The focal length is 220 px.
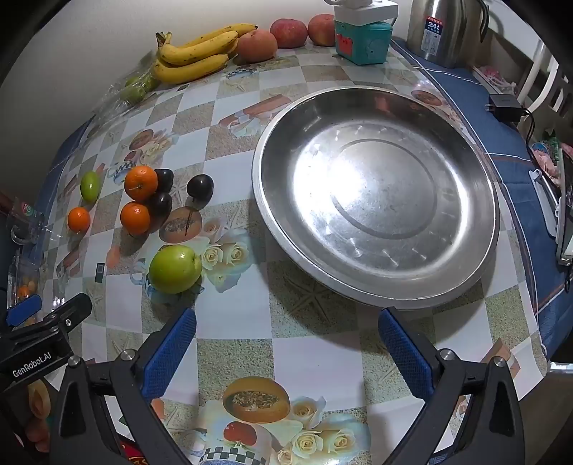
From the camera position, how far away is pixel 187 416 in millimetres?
134

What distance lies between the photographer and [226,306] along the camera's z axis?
169mm

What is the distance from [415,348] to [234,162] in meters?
0.219

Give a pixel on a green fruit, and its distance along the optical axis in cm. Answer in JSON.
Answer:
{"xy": [174, 268], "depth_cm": 15.1}

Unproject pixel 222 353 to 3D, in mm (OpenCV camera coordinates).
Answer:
(-51, 86, 156)

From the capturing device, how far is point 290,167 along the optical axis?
0.635ft

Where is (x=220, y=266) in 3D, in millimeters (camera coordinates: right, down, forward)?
(-56, 18, 180)

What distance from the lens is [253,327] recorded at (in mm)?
161

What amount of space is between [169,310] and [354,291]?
0.158 m

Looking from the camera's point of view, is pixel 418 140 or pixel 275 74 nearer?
pixel 418 140

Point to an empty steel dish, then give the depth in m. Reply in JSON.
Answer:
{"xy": [271, 222], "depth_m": 0.151}

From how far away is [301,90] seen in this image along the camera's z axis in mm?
237

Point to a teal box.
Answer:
(362,41)

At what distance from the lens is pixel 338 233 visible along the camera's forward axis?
0.573 feet

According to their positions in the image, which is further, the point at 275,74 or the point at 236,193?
the point at 275,74

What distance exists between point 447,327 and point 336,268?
111 mm

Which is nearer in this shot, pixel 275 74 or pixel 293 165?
pixel 293 165

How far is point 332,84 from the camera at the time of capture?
0.234 meters

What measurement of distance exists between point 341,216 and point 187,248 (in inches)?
5.04

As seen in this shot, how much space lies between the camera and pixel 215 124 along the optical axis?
0.237 metres
